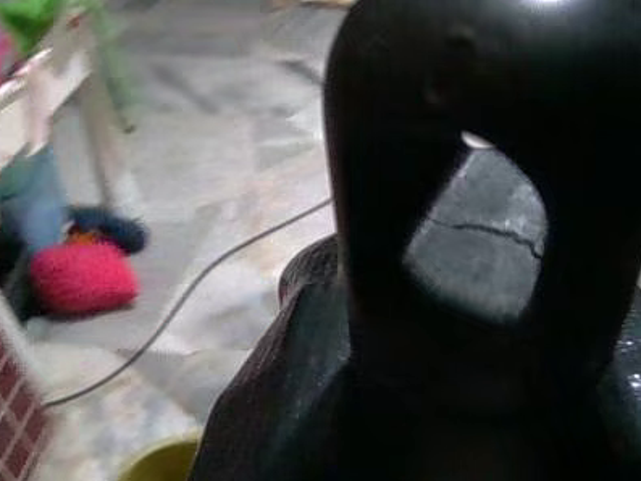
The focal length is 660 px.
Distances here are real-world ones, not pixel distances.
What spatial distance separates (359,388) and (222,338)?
1.08 metres

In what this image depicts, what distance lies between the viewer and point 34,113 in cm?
100.5

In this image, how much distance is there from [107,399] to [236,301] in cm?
26.1

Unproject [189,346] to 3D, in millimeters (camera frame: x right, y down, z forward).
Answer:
(-212, 174, 1111)

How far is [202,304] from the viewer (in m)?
1.18

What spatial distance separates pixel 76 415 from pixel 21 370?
0.420ft

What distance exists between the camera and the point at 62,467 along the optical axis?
96.8cm

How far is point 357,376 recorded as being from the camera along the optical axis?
0.06m

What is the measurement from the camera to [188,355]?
1.10m

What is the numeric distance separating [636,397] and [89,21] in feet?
3.82

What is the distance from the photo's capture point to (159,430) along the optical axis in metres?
1.00

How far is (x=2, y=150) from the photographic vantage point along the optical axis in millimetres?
953

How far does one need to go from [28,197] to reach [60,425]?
15.89 inches

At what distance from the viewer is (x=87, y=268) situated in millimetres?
1159

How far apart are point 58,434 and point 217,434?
1.05 metres

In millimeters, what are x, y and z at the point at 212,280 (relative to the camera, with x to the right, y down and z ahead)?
(-194, 72, 1226)

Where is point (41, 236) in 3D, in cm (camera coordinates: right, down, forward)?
(-49.7, -0.8, 123.6)

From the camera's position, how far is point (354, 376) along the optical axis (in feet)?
0.20
